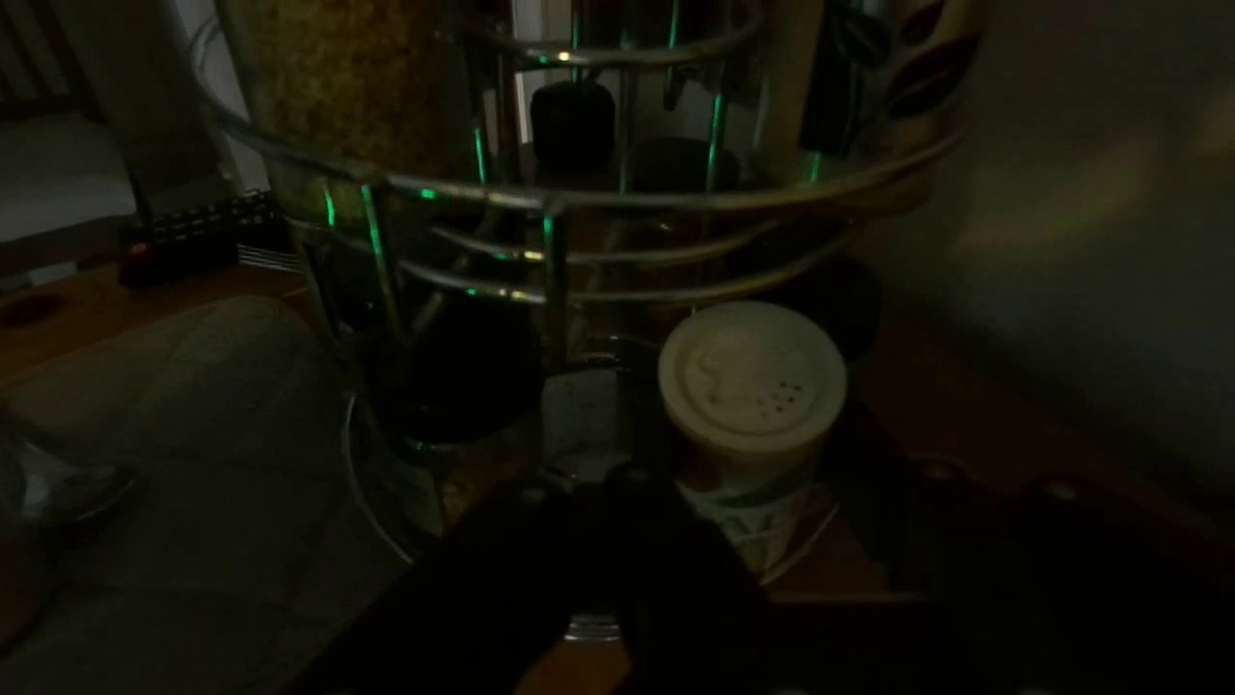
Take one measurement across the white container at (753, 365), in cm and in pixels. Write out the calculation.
Actual size ≈ 3.3 cm
Edge pixels: (663, 400), (816, 457)
Apparent size = √((816 - 663)² + (457 - 400)²) = 163 px
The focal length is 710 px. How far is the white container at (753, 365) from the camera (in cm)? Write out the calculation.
Distance from the camera = focal length · actual size / apparent size = 710 · 3.3 / 163 = 14.4 cm
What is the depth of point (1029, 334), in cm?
32.6
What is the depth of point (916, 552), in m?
0.108
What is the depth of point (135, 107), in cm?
170.8
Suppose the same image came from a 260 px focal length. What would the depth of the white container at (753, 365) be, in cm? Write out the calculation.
Distance from the camera = focal length · actual size / apparent size = 260 · 3.3 / 163 = 5.3 cm
